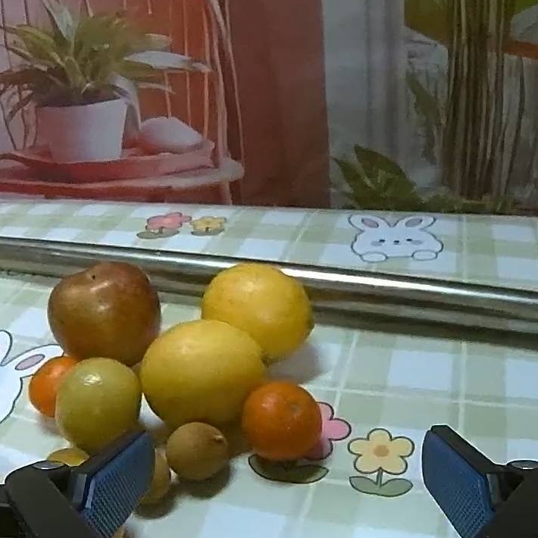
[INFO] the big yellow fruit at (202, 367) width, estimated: 6.1 cm
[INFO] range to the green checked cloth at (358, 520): 23.3 cm
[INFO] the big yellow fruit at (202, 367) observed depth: 26.1 cm
